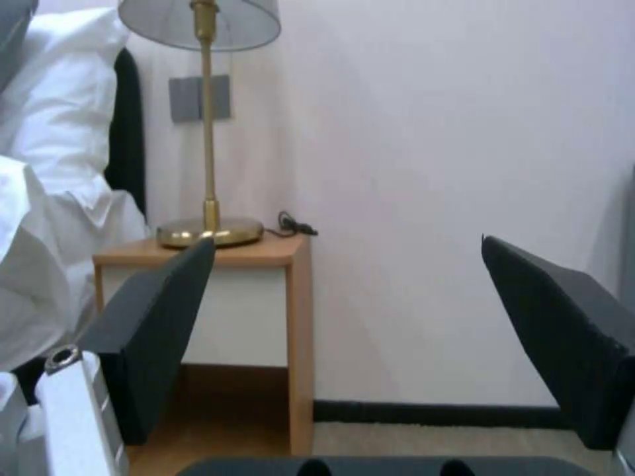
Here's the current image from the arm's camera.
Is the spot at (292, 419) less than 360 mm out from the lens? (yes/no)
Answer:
no
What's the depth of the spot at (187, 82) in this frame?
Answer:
90.2 cm
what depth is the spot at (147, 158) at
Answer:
93.2 cm
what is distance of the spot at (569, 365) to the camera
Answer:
8.9 cm
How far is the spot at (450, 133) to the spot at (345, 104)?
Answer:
28.4 cm
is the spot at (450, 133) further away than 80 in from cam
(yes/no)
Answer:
no
